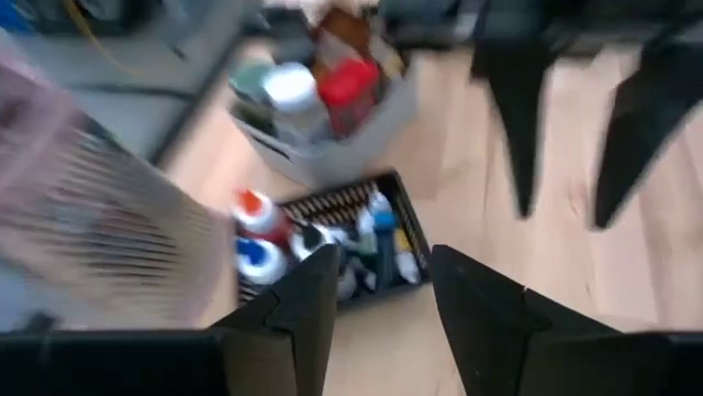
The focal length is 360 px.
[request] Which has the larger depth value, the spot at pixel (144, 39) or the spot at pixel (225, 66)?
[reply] spot at pixel (144, 39)
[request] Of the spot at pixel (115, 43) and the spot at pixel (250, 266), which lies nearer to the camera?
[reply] spot at pixel (250, 266)
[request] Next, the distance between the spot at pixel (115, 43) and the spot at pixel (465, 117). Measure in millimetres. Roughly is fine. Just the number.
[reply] 2879
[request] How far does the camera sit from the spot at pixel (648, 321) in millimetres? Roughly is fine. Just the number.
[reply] 270
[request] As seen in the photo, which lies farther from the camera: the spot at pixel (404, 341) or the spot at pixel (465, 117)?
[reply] spot at pixel (465, 117)
